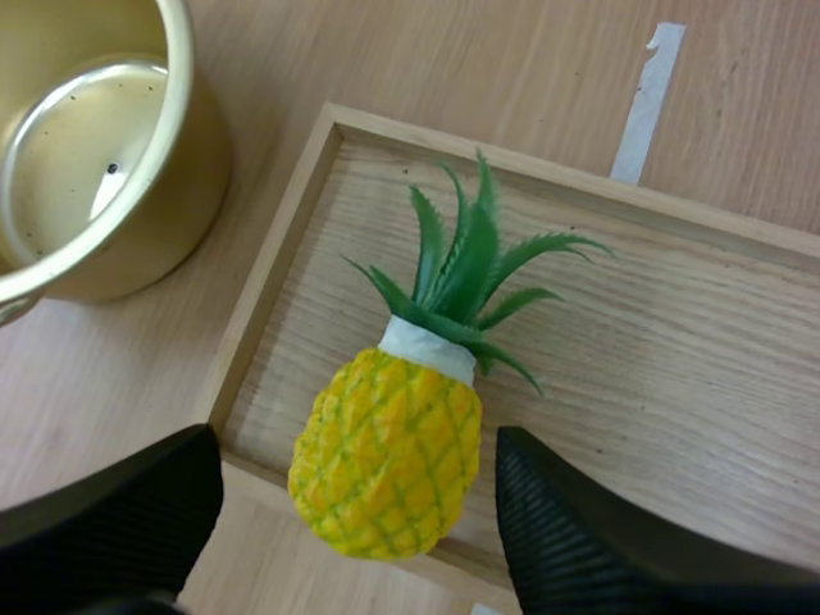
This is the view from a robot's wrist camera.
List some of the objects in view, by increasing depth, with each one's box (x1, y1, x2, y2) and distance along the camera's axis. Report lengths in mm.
1. yellow toy pineapple: [288, 154, 606, 560], 139 mm
2. wooden tray: [201, 106, 820, 611], 188 mm
3. gold metal pot: [0, 0, 231, 324], 251 mm

